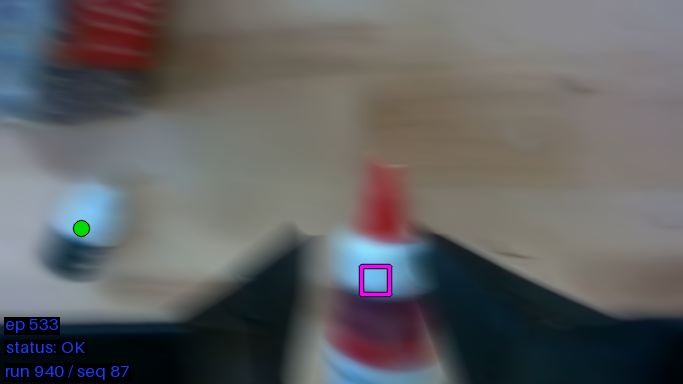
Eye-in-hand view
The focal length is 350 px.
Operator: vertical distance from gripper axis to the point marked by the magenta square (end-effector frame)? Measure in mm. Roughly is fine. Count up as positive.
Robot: -6
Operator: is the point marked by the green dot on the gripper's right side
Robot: nope
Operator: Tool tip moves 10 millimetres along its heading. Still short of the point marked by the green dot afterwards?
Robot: yep
